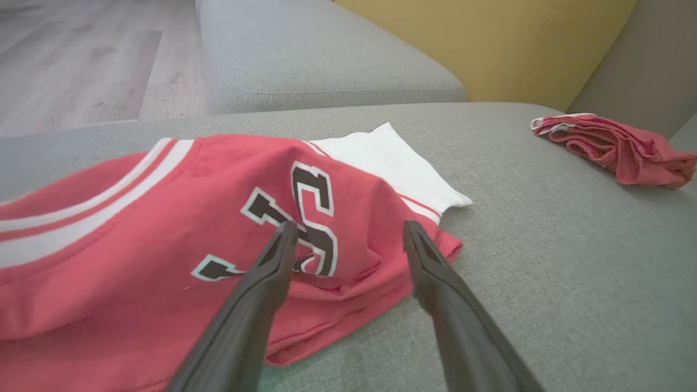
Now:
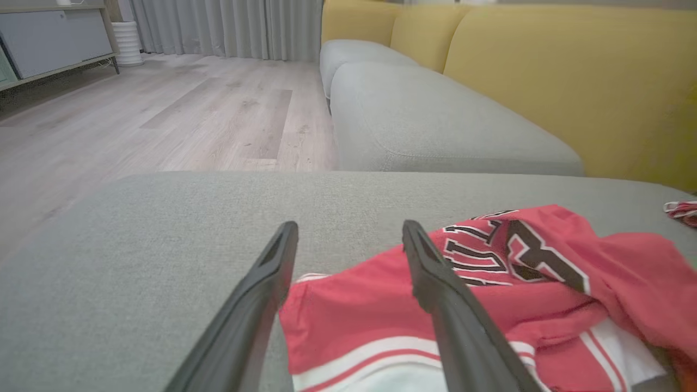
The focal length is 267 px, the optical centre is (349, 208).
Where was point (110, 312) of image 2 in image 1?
out of view
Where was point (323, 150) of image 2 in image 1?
[202, 102]
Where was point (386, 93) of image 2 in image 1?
[248, 19]
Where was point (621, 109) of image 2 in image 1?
[498, 26]
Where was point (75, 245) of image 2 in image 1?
out of view
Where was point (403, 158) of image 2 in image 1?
[257, 97]
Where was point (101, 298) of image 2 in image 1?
out of view
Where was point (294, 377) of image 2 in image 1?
out of view
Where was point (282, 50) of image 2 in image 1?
out of view
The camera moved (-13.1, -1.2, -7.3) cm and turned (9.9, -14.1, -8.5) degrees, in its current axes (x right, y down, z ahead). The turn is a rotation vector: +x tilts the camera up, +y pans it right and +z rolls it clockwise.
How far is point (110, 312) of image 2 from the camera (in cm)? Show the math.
In image 1: out of view, so can't triangulate
Estimated depth ≈ 19.2 cm
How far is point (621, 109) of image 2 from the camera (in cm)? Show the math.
In image 1: (498, 26)
Lens distortion: too large to triangulate
Estimated depth ≈ 60.2 cm
